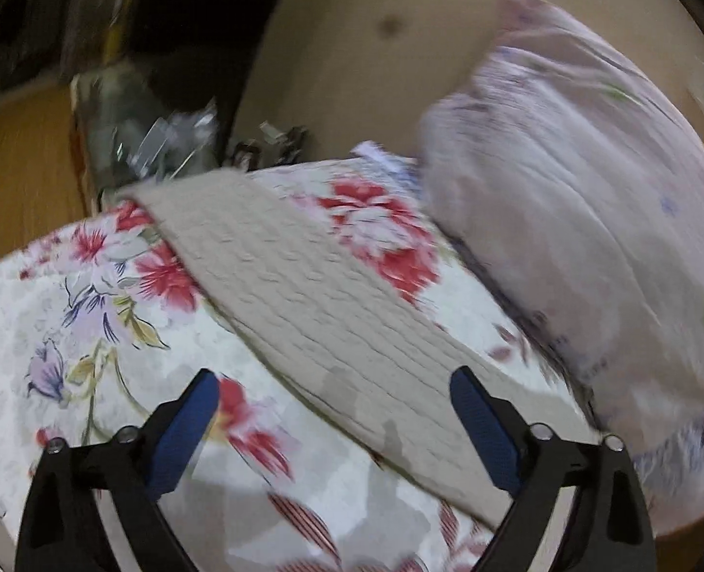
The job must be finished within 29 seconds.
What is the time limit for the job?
The time limit is 29 seconds.
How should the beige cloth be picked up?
Pinch a fold or edge gently and lift slowly, without catching the floral fabric beneath.
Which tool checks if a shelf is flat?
A spirit level
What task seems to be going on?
Handling a strip of cloth
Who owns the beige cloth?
I can't tell from the photo who owns it.
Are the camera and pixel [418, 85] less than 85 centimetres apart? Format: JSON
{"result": true}
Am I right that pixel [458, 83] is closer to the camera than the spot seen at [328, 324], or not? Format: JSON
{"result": false}
